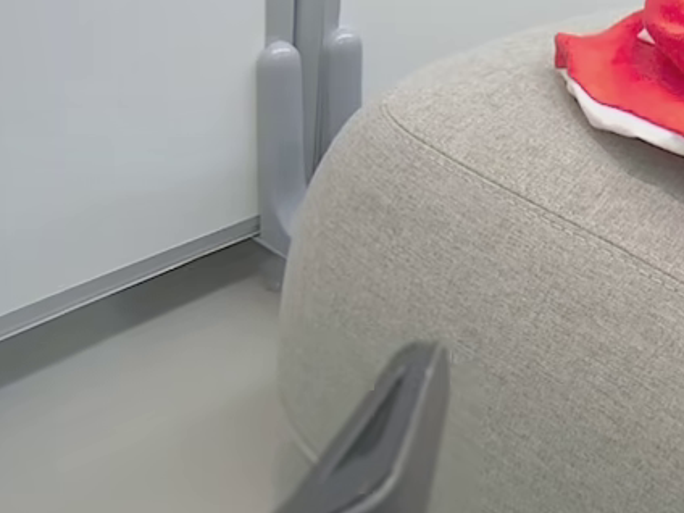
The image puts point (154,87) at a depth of 0.629 m.
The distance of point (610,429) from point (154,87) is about 0.438 m.
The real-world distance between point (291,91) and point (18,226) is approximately 0.227 m.
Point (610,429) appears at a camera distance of 0.312 m.
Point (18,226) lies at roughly 0.610 m from the camera.
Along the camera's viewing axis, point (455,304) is 0.362 m out.
